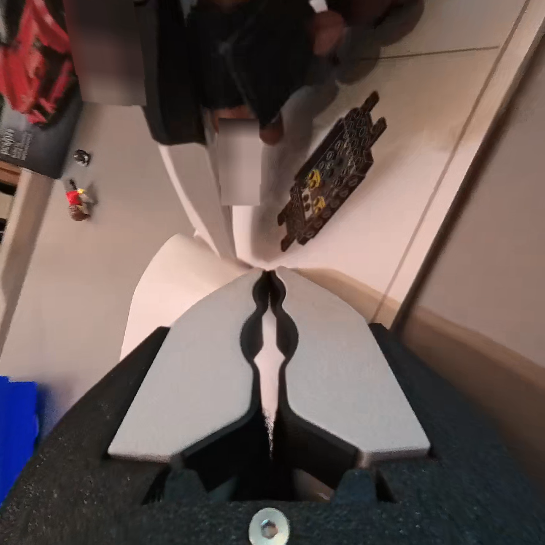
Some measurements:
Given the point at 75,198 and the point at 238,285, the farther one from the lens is the point at 75,198.
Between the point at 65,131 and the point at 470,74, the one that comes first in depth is the point at 470,74.
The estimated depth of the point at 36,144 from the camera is 378 millimeters.
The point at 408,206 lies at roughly 118 millimeters from the camera.
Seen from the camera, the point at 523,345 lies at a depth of 91 millimeters.
